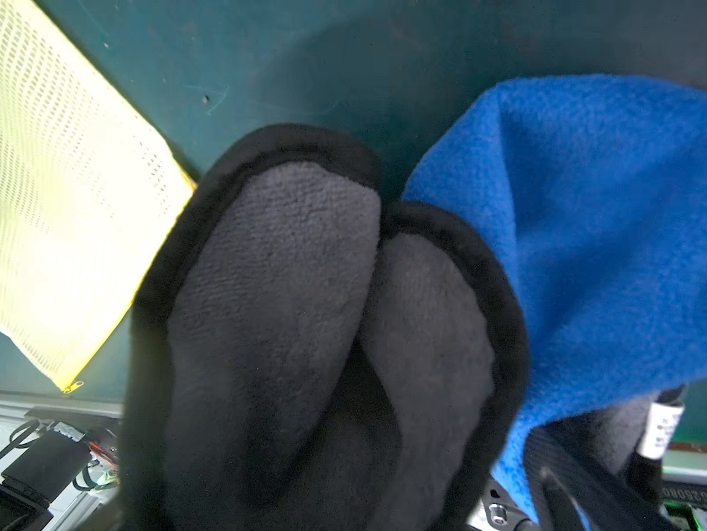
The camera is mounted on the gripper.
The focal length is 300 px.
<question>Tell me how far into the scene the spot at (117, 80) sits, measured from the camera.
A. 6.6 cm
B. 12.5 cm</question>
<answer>B. 12.5 cm</answer>
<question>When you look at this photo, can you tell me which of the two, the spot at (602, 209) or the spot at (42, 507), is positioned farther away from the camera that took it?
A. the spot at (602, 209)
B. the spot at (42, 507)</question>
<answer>B. the spot at (42, 507)</answer>
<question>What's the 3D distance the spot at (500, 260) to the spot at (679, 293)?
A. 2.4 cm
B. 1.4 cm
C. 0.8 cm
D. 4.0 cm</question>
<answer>D. 4.0 cm</answer>
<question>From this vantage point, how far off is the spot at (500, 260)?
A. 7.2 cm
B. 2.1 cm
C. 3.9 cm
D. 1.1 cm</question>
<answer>A. 7.2 cm</answer>
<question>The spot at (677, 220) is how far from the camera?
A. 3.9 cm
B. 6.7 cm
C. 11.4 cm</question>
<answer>B. 6.7 cm</answer>
